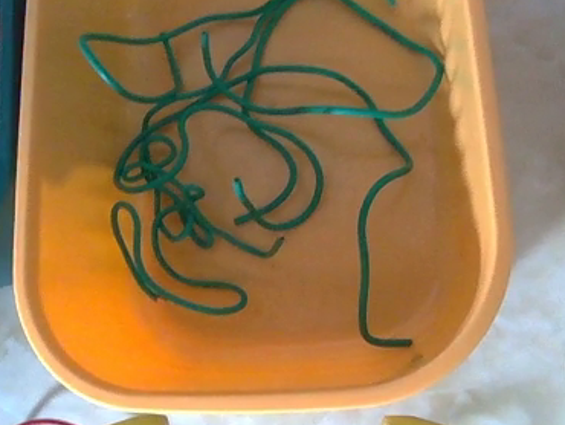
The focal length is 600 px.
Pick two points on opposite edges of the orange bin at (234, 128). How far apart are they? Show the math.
Real span ≈ 16.4 cm
Opposite edges: (20, 128), (498, 128)
Apparent span = 498 - 20 = 478 px
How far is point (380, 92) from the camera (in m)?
0.25
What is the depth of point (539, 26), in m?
0.25
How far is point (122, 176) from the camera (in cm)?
26.6
